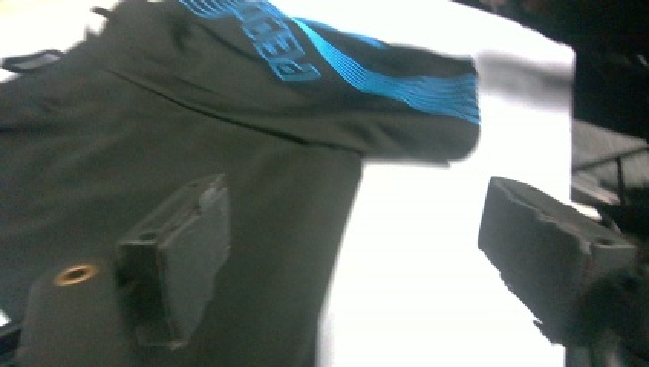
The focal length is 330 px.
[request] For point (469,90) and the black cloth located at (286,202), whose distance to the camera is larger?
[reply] point (469,90)
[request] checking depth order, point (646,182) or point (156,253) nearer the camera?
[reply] point (156,253)
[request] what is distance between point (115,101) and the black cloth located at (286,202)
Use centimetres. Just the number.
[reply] 15.4
